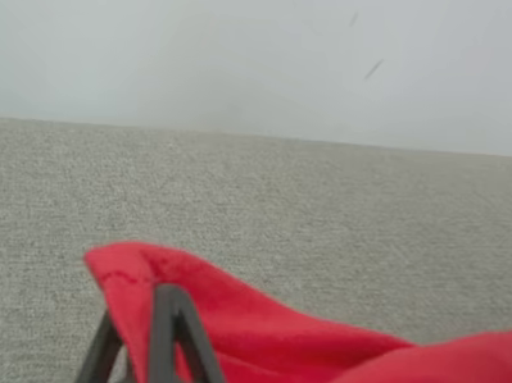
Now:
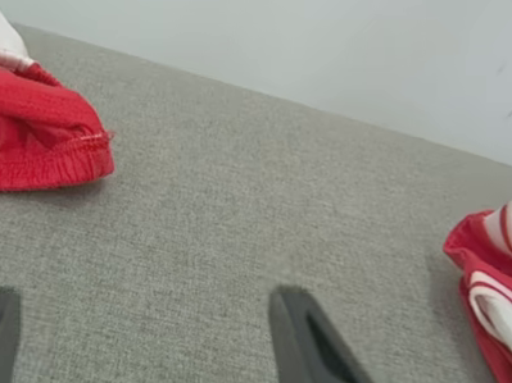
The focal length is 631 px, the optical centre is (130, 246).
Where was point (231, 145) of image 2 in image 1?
[13, 289]
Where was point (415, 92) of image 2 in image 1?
[254, 73]
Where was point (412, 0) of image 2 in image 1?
out of view
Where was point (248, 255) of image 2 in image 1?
out of view
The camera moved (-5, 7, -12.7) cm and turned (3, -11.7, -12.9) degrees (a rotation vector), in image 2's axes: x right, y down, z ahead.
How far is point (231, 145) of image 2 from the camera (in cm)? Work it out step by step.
In image 1: (13, 289)
Lens distortion: small
Without the rotation = (13, 289) rotated by (-3, 11.7, 12.9) degrees = (132, 309)
Parallax in y = 309 − 145 = 164 px
Pixels from centre = 309 − 246 = 63 px
Depth = (focal length × move down − pixels from centre × move ahead) / parallax = (631 × 7 − 63 × (-12.7)) / 164 = (4417 − (-800.1)) / 164 = 5217.1 / 164 = 31.8 cm
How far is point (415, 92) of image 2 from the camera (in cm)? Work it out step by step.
In image 1: (254, 73)
Lens distortion: small
Without the rotation = (254, 73) rotated by (-3, 11.7, 12.9) degrees = (427, 146)
Parallax in y = 146 − 92 = 54 px
Pixels from centre = 146 − 246 = -100 px
Depth = (focal length × move down − pixels from centre × move ahead) / parallax = (631 × 7 − (-100) × (-12.7)) / 54 = (4417 − 1270) / 54 = 3147 / 54 = 58.3 cm
